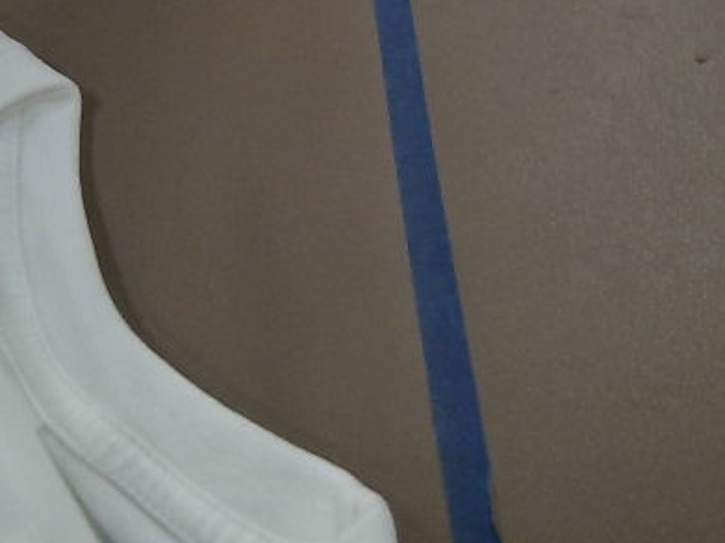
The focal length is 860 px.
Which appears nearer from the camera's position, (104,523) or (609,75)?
(104,523)

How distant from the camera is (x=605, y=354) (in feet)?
0.615

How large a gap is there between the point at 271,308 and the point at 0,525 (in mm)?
73

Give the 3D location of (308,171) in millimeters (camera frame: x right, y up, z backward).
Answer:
(-14, 26, -217)

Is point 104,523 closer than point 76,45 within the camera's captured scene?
Yes

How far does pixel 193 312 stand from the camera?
204 millimetres

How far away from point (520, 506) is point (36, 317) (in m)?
0.121

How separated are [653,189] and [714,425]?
0.183 ft

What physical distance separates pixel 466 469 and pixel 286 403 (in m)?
0.041

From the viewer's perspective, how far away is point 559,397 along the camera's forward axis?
185mm

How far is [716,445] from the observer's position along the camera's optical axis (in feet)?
0.579

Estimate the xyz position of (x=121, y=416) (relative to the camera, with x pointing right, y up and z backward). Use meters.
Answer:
(-0.054, -0.033, -0.193)

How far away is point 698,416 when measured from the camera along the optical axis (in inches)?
7.07

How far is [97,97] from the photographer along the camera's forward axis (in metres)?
0.237

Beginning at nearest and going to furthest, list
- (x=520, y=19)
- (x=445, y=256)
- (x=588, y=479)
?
1. (x=588, y=479)
2. (x=445, y=256)
3. (x=520, y=19)

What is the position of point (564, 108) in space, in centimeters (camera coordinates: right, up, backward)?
(5.1, 4.1, -21.6)

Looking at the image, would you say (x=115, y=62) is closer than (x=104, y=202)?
No

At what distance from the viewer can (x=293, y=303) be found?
202 millimetres

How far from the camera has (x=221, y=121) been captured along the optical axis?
0.228m

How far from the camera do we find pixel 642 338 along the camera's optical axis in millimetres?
188

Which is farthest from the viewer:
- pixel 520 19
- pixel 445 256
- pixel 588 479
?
pixel 520 19

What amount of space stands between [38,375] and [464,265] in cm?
10.3

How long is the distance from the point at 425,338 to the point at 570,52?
87mm
